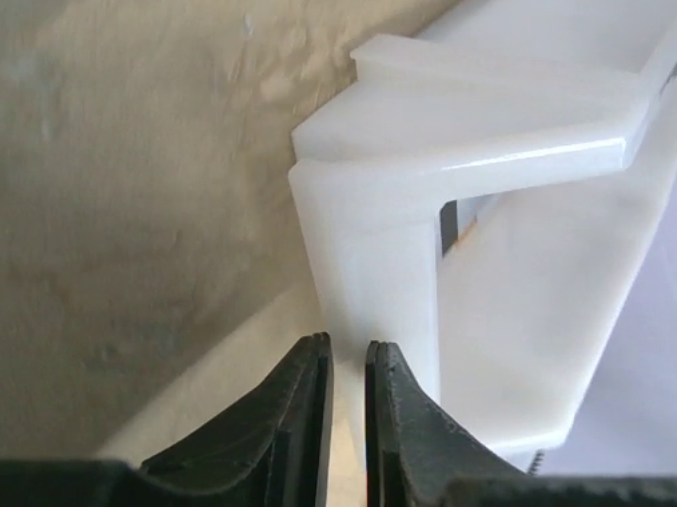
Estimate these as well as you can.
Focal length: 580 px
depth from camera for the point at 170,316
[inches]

Roughly 5.2 inches from the viewpoint.

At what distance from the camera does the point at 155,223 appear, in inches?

Depth: 4.8 inches.

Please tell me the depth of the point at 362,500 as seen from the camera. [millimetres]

The camera is 273 millimetres from the point at 362,500.

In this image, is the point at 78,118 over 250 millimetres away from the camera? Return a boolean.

False

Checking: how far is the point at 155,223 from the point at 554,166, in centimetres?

Around 8.3 centimetres.

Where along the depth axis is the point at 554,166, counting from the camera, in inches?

Depth: 4.5 inches.

